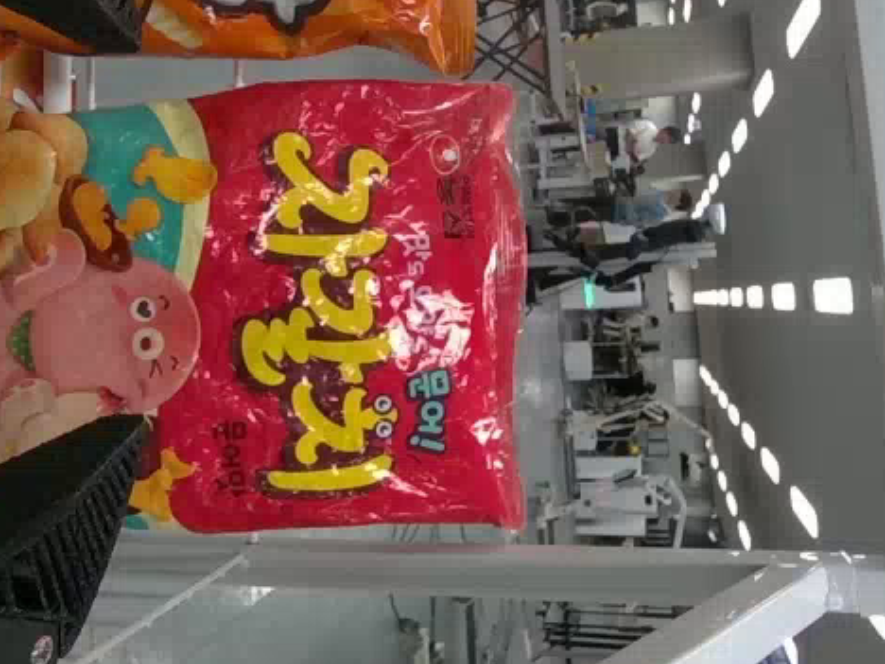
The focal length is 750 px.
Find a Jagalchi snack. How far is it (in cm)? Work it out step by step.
Location: (275, 271)
Edge pixels: (192, 528), (199, 99)
Apparent span = √((199 - 192)² + (528 - 99)²) = 429 px
Physical span ≈ 15.8 cm
Distance from the camera = focal length · physical span / apparent span = 750 · 15.8 / 429 = 27.6 cm
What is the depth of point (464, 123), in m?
0.298
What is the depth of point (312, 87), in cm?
28.8
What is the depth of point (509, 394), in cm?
30.7
